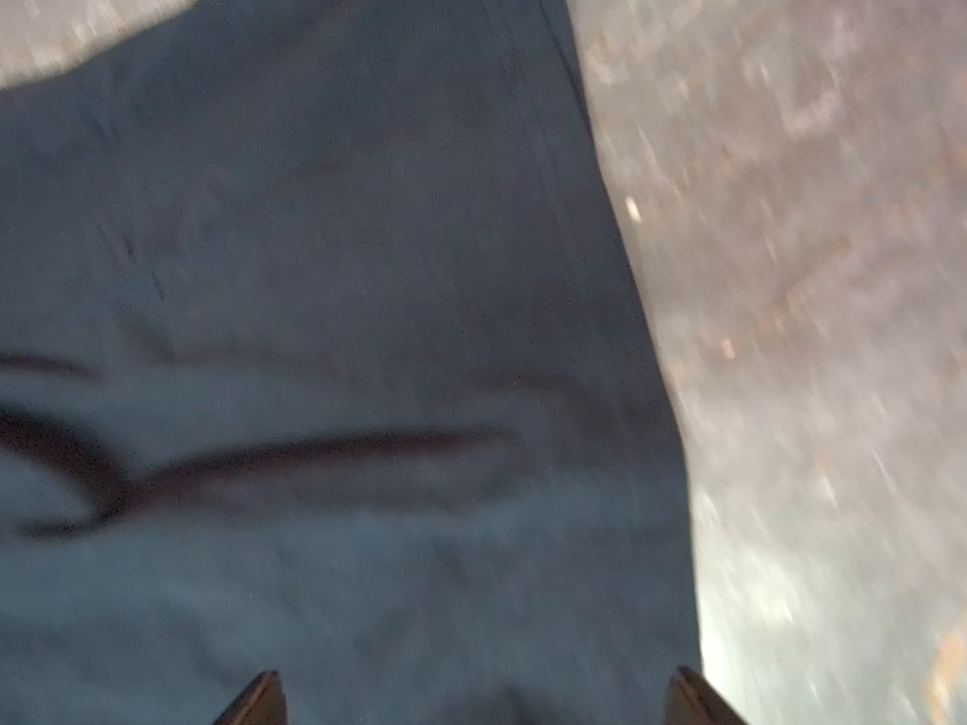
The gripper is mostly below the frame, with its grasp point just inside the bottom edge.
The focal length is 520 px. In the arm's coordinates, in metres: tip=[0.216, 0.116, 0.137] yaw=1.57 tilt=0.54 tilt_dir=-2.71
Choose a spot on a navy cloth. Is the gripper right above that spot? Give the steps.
Navy cloth: pixel (209, 397)
Going straight down, the gripper lands at: (536, 539)
Offset right in the picture ~ -0.155 m
Offset up in the picture ~ 0.058 m
Picture right, in the arm's axes = (cos(yaw), sin(yaw)) = (cos(1.57), sin(1.57)) = (0.001, 1.000)
Picture up, in the arm's axes = (-sin(yaw), cos(yaw)) = (-1.000, 0.001)
Move = offset right * picture right + offset up * picture up = -0.155 * (0.001, 1.000) + 0.058 * (-1.000, 0.001) = (-0.058, -0.155) m
Goal = tip + move = (0.216, 0.116) + (-0.058, -0.155) = (0.158, -0.039) m
Distance to move = sqrt((-0.058)**2 + (-0.155)**2) = 0.165 m
Lined up (within 0.02 m)? 0.165 >= 0.02, so no
